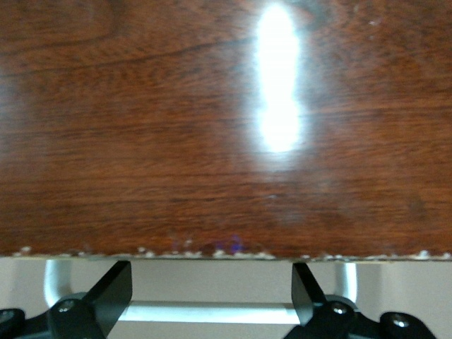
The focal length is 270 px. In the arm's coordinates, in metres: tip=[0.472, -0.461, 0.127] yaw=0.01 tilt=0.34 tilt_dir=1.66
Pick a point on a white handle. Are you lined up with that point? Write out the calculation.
White handle: pixel (212, 311)
Spot straight below the gripper: (223, 261)
Offset right in the image ≈ 0.002 m
Offset up in the image ≈ -0.016 m
Image right, in the arm's axes = (cos(yaw), sin(yaw)) = (cos(0.01), sin(0.01)) = (1.000, 0.010)
Image up, in the arm's axes = (-sin(yaw), cos(yaw)) = (-0.010, 1.000)
Move = offset right × image right + offset up × image up = 0.002 × (1.000, 0.010) + (-0.016) × (-0.010, 1.000) = (0.002, -0.016) m
Target = tip + move = (0.472, -0.461) + (0.002, -0.016) = (0.474, -0.477) m
Distance to move = √(0.002² + (-0.016)²) = 0.016 m
Lined up (within 0.02 m)? 0.016 < 0.02, so yes
